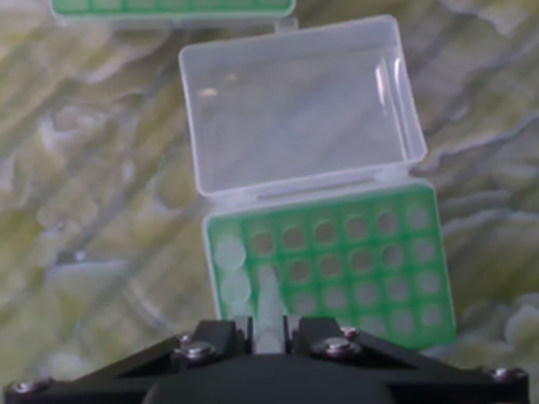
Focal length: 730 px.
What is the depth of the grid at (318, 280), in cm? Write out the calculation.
Physical span ≈ 12.1 cm
Edge pixels: (216, 298), (444, 260)
Span in the image = sqrt((444 - 216)^2 + (298 - 260)^2) = 231 px
Depth = focal length * physical span / span in the image = 730 * 12.1 / 231 = 38.2 cm
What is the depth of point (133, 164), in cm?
50.8
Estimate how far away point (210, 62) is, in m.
0.430
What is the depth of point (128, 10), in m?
0.367
